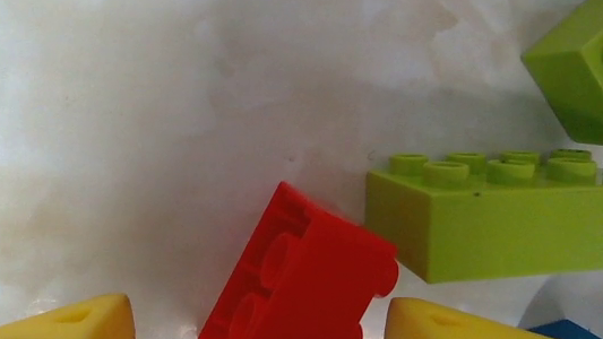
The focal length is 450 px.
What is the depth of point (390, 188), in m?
0.105
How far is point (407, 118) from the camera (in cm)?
11.8
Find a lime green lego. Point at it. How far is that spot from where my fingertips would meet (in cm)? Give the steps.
Where the fingertips would meet: pixel (259, 318), depth ≈ 9.4 cm
Lime green lego: pixel (468, 217), depth ≈ 9.0 cm
Forward = object depth - fingertip depth = 9.0 - 9.4 = -0.4 cm
Right of the fingertips ≈ 4.2 cm
Down from the fingertips ≈ -2.2 cm
Total distance = √(forward² + right² + down²) = √((-0.4)² + 4.2² + (-2.2)²) = 4.8 cm
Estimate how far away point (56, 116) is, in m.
0.103
